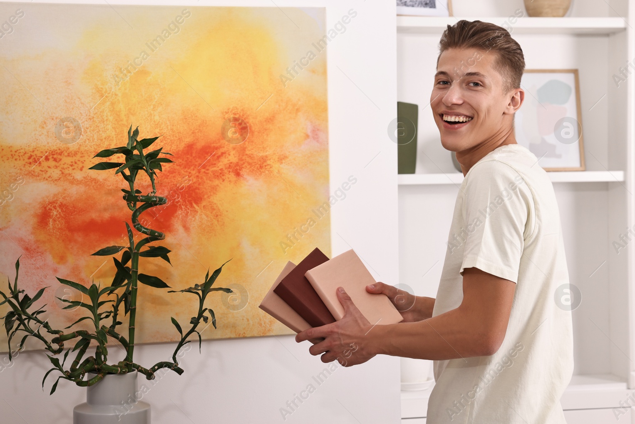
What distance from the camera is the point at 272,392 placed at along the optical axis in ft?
5.52

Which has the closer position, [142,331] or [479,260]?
[479,260]

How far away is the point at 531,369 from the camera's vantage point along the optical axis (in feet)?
2.92

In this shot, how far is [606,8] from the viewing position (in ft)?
6.61

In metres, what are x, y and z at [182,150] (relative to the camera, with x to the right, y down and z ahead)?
(-0.43, -0.19, 1.62)

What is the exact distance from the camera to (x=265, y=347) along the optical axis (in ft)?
5.54

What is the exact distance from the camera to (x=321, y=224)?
1691 mm

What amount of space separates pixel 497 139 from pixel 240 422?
48.1 inches

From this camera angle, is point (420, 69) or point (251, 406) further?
point (420, 69)

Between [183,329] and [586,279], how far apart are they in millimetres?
1599

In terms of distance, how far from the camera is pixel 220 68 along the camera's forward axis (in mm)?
1636

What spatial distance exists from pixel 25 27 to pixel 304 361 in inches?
53.5

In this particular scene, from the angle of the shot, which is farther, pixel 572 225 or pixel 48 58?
pixel 572 225

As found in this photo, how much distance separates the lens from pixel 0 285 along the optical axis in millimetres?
1546

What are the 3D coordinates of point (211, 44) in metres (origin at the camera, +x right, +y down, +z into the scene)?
(-0.34, -0.53, 1.63)

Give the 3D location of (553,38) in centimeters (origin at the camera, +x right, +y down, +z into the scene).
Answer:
(96, -70, 207)

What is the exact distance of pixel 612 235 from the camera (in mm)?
2041

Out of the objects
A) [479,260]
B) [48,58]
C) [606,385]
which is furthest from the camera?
[606,385]

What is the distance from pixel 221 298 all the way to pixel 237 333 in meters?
0.13

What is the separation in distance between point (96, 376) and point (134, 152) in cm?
67

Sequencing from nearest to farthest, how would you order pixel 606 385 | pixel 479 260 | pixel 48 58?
1. pixel 479 260
2. pixel 48 58
3. pixel 606 385

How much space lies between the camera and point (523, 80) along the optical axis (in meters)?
2.04

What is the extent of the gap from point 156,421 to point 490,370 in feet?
3.86
